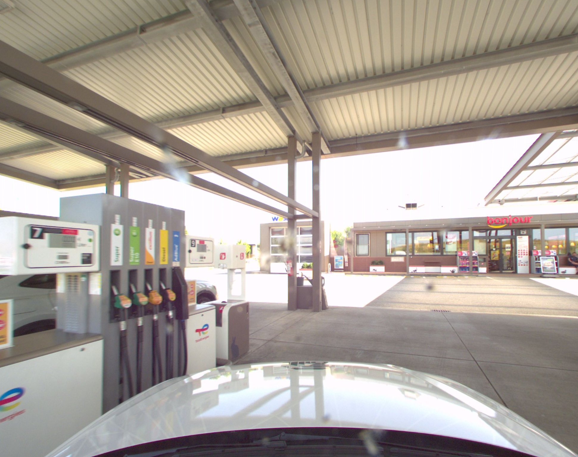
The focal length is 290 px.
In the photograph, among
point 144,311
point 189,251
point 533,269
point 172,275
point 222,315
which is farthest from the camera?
point 533,269

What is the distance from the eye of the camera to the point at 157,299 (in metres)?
2.68

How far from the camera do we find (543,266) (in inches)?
613

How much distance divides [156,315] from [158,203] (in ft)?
3.49

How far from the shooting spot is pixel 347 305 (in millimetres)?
8228

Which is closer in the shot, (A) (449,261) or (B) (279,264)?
(A) (449,261)

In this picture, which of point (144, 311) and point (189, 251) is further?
point (189, 251)

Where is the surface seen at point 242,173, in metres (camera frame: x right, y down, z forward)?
(-0.64, -0.74, 4.11)

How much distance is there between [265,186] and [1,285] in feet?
10.9

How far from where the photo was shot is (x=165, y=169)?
370cm

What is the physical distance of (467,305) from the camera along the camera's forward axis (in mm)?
8018

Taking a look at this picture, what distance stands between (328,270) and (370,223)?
4.65 metres

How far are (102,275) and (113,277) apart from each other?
0.25 ft

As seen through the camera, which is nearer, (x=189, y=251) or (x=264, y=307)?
(x=189, y=251)

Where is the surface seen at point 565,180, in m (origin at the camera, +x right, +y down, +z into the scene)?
(14.56, -2.48, 14.89)

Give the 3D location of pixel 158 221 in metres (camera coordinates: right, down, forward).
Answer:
(-1.26, -0.06, 2.87)

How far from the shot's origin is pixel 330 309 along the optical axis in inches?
300

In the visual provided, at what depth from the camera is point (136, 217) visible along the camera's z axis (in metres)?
2.67

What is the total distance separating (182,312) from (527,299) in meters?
10.7

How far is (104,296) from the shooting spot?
2.34 m

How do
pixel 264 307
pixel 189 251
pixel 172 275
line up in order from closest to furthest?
pixel 172 275, pixel 189 251, pixel 264 307

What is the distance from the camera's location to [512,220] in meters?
18.0

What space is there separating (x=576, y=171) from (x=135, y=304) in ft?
63.7
